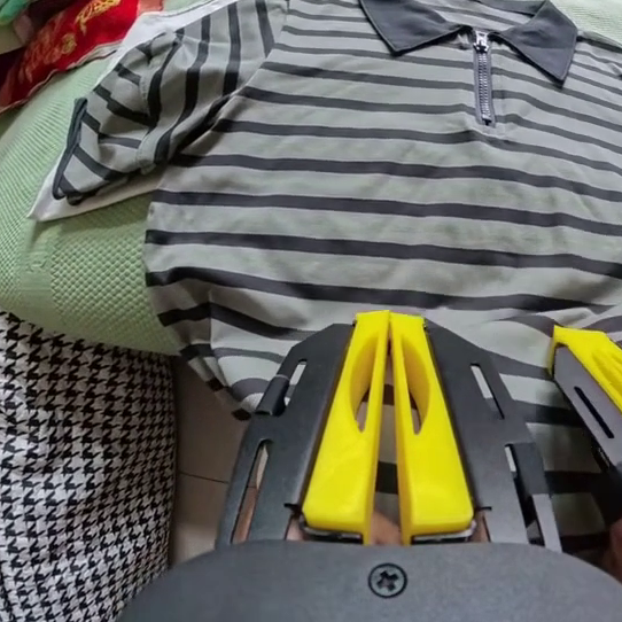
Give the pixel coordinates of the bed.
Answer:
(68, 282)

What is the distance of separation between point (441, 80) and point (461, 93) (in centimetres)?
2.7

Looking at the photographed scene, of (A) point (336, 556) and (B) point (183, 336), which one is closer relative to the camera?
(A) point (336, 556)

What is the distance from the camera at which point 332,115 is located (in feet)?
0.93

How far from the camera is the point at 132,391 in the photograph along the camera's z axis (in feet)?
1.87

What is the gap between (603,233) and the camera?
20.0 cm

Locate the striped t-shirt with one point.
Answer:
(435, 202)

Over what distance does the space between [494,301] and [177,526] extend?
0.88 metres

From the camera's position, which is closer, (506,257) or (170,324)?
(506,257)

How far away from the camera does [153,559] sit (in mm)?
555

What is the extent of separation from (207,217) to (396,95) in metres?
0.21

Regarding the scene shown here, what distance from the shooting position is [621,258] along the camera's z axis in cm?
19.1

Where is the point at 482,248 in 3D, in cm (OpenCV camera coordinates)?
(13.2, -5.2, 22.7)

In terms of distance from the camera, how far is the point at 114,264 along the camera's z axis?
308 millimetres

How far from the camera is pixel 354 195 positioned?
0.862ft

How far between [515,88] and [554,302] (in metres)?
0.25

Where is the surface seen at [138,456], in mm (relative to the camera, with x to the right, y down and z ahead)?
(-361, 273, 573)

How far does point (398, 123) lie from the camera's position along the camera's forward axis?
27.0 cm

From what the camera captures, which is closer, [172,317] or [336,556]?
[336,556]
